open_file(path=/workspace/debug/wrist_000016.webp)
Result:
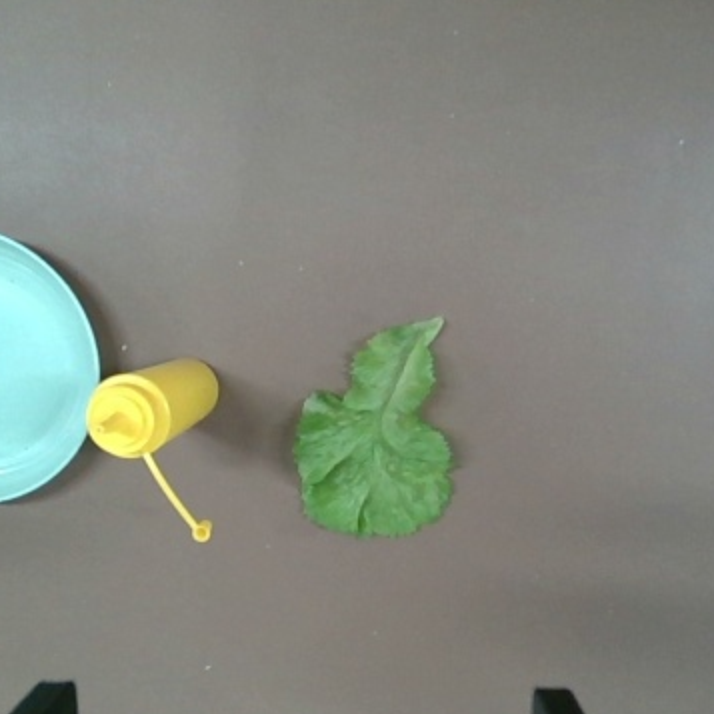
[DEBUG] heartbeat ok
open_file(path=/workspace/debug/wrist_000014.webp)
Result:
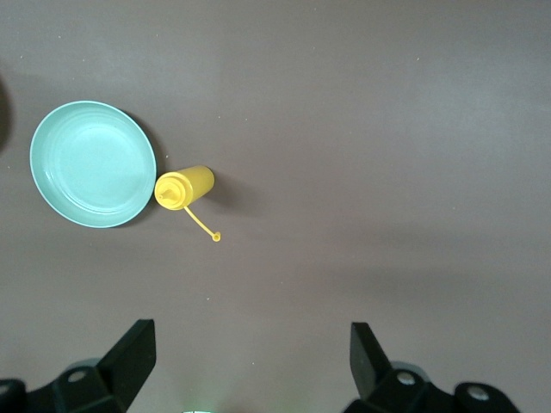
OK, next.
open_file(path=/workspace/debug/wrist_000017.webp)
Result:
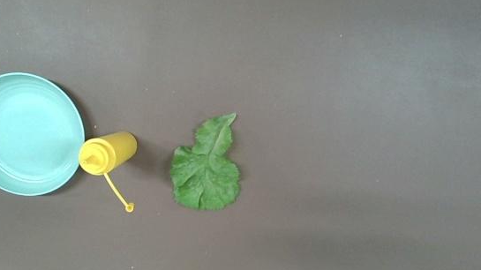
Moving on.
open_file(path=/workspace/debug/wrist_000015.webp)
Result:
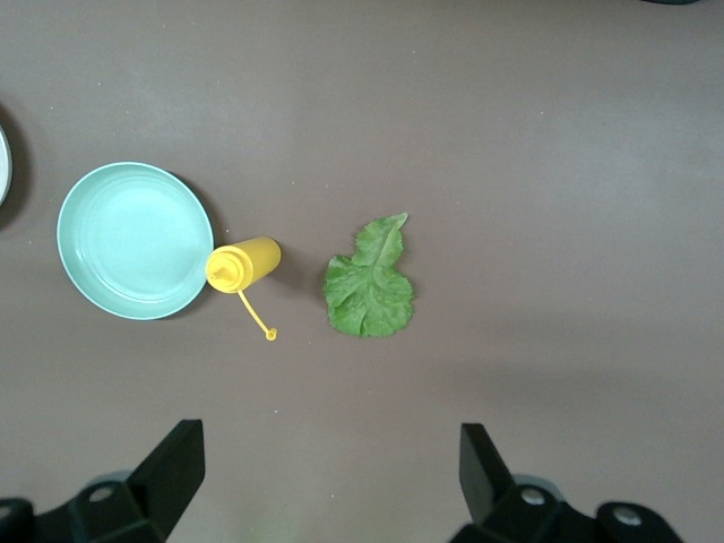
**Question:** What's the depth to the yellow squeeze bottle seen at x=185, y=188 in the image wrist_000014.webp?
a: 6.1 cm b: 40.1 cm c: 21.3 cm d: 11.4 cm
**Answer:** b

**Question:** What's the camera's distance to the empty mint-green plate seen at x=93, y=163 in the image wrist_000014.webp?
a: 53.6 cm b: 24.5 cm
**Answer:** a

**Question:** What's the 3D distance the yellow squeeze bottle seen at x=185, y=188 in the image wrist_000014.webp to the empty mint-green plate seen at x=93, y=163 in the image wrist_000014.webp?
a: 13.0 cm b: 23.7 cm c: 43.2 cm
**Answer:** b

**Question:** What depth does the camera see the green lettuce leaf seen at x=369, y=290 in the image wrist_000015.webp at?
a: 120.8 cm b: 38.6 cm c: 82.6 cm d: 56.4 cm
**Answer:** d

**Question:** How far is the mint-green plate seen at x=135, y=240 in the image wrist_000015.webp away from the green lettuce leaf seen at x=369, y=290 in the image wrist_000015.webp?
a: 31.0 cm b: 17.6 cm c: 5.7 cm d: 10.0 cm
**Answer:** a

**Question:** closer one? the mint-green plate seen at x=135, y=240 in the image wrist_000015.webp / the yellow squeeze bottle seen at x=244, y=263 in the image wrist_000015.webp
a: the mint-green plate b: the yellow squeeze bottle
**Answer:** b

